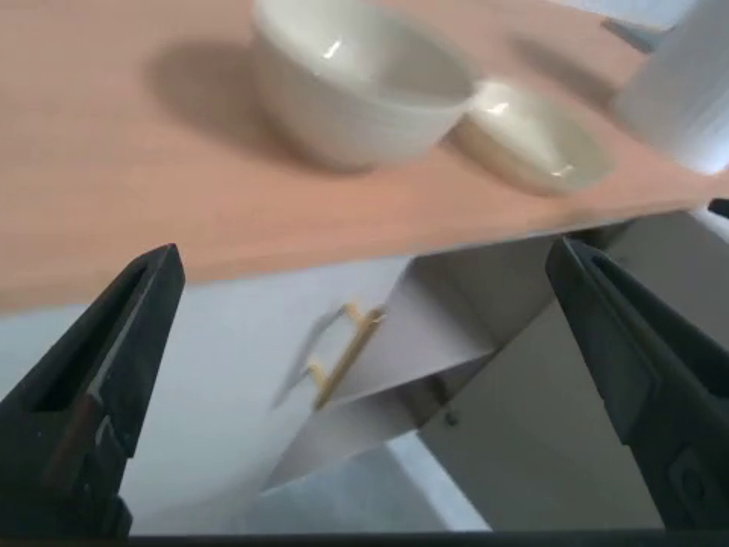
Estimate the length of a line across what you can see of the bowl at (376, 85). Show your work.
Actual size ≈ 13.9 cm
Endpoints: (257, 85), (473, 85)
Apparent size = 473 - 257 = 216 px
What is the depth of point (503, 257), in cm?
77.0
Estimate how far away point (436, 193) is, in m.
0.337
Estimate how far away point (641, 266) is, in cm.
60.6
